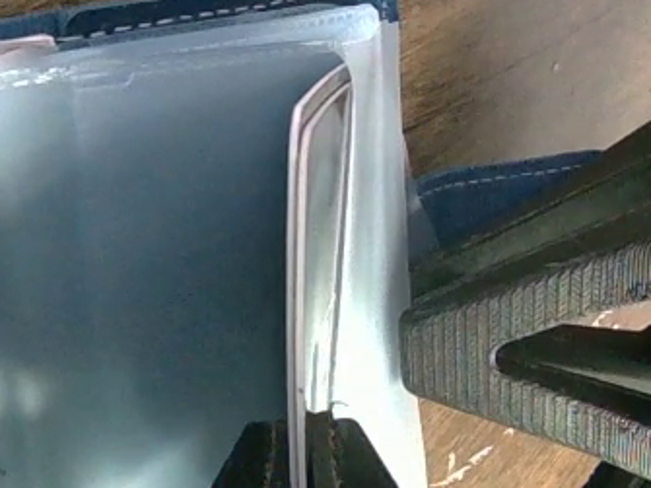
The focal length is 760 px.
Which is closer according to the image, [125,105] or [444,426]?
[125,105]

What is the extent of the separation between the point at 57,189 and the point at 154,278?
2.0 cm

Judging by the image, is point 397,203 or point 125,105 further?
point 397,203

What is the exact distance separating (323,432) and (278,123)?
4.4 cm

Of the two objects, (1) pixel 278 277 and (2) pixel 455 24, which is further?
(2) pixel 455 24

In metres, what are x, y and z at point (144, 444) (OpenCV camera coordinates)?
(-0.025, 0.027, 0.105)

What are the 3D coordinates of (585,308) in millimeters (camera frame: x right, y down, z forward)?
(39, 10, 118)

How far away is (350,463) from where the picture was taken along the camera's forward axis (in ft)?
0.265

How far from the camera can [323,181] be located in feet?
0.366

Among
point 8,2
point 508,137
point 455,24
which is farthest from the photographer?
point 508,137

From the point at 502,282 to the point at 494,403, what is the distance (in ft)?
0.069

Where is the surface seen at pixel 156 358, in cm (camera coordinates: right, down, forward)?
(-2.3, 1.5, 10.3)

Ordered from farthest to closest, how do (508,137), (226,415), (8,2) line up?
(508,137) > (226,415) > (8,2)

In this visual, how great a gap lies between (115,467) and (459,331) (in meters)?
0.056

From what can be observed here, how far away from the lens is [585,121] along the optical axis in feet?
0.643

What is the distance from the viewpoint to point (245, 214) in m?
0.110

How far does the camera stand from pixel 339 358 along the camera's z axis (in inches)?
4.83

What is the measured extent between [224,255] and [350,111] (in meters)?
0.030

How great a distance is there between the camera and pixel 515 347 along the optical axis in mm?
136

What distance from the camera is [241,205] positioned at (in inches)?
4.27

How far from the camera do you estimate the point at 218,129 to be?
3.99 inches

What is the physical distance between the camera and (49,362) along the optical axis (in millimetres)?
91
